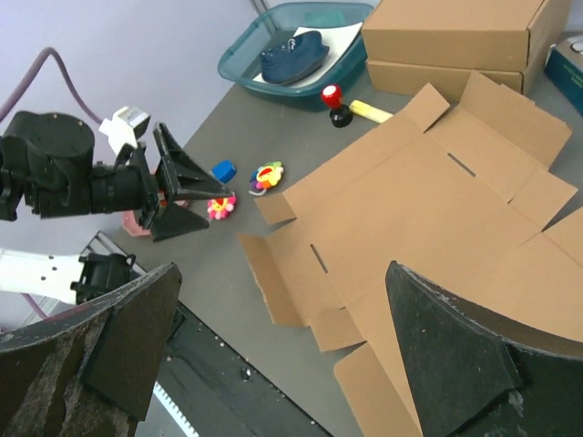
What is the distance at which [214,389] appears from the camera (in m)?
0.518

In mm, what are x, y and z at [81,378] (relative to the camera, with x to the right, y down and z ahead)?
(-47, 35, 78)

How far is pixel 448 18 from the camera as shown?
1.696ft

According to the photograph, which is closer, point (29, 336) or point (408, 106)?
point (29, 336)

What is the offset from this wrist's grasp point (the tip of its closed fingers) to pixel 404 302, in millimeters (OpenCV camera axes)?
(44, 9, -21)

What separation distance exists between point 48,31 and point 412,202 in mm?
724

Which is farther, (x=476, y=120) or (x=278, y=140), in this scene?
(x=278, y=140)

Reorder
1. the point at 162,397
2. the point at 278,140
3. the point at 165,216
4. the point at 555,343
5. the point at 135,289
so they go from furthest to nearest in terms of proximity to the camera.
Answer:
the point at 278,140, the point at 162,397, the point at 165,216, the point at 135,289, the point at 555,343

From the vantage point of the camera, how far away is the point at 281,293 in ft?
1.744

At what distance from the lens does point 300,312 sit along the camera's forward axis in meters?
0.523

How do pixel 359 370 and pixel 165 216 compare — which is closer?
pixel 359 370

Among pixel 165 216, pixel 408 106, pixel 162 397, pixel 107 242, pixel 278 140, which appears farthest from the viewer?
pixel 107 242

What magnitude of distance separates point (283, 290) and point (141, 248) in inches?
15.08

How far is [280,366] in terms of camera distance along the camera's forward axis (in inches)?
19.53

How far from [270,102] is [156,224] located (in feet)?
1.526

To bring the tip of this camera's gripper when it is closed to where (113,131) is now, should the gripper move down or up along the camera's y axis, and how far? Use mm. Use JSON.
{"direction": "up", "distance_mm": 136}

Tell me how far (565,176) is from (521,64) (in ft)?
0.532

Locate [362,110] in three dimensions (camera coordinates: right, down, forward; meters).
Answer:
(0.130, -0.205, 0.657)

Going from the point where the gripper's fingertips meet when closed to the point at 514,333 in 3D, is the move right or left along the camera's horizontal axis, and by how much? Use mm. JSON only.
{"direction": "right", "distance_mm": 54}

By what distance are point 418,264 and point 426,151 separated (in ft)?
0.640

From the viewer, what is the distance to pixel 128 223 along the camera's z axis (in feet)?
2.621

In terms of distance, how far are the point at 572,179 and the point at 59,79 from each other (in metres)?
0.882

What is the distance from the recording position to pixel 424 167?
0.555 m

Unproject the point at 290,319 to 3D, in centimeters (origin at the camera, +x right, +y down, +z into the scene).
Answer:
(-0.2, 13.7, 50.1)

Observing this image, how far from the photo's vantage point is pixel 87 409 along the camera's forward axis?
8.1 centimetres

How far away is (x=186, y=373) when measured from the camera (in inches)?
21.65

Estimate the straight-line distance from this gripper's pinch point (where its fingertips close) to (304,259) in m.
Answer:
0.419
